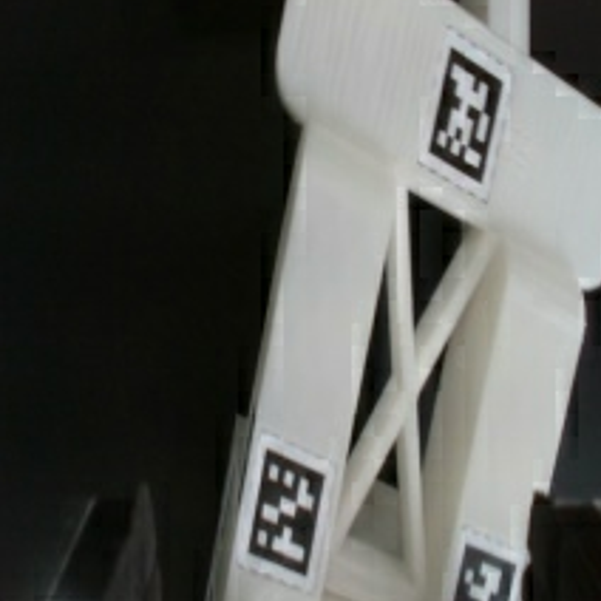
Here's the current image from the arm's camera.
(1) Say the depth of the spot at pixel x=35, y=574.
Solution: 23.6 cm.
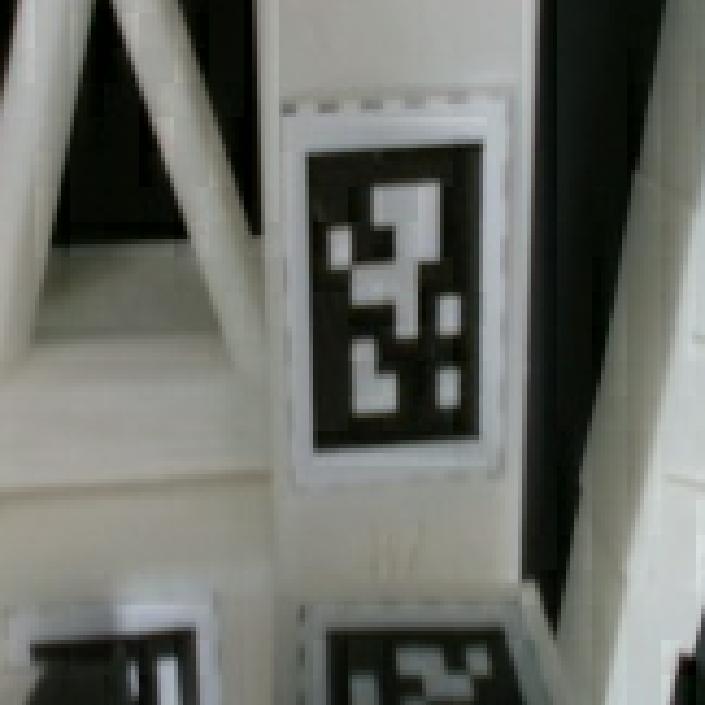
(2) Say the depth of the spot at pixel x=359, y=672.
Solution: 6.5 cm.
